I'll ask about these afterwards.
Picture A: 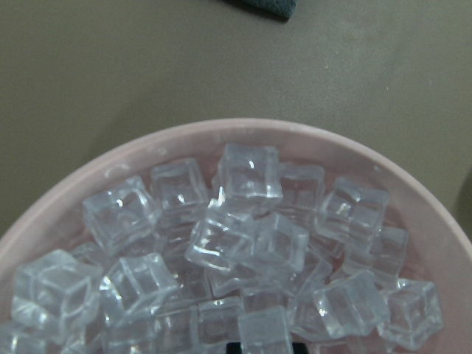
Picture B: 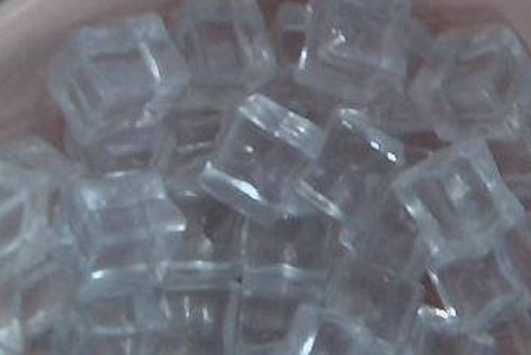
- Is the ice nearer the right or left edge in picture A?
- left
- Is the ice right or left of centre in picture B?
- left
